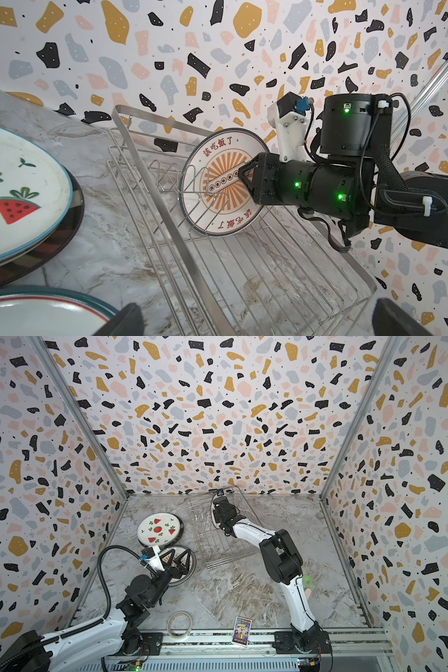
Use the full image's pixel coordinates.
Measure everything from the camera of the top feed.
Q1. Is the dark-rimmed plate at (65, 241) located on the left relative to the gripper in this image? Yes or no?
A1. yes

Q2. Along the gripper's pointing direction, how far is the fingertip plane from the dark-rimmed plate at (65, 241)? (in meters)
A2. 0.137 meters

